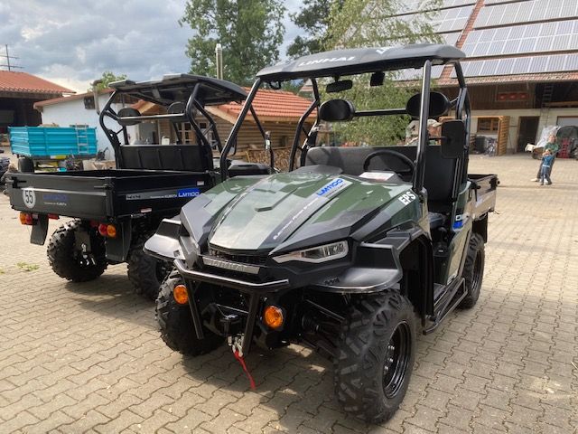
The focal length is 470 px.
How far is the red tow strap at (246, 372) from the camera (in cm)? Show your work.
Opposite edges: (235, 350), (255, 388)
Physical span ≈ 26.7 cm
Span in pixels = √((255 − 235)² + (388 − 350)²) = 43 px
Depth = focal length × physical span / span in pixels = 470 × 26.7 / 43 = 291.8 cm
